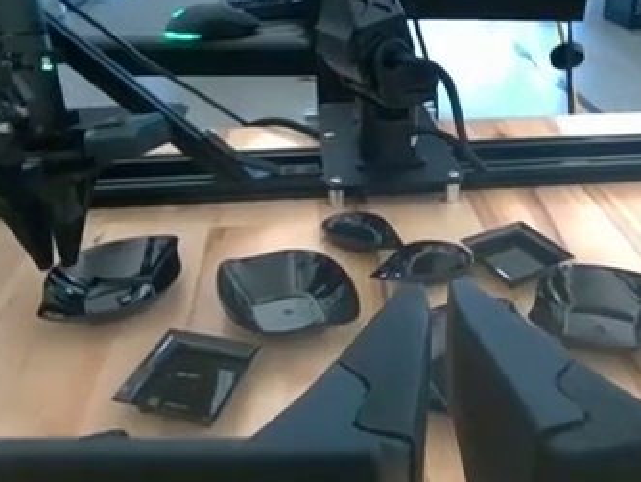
What's the spacing between the jaw tips and the small glossy black dish at x=284, y=290?
Answer: roughly 12.8 inches
How far do I need to slide sideways to line up with the square plate at x=515, y=252?
Answer: Around 3.6 inches to the right.
How far in front of the end effector tip, along its axis, is the square plate at x=515, y=252?
Answer: About 13.4 inches, forward only.
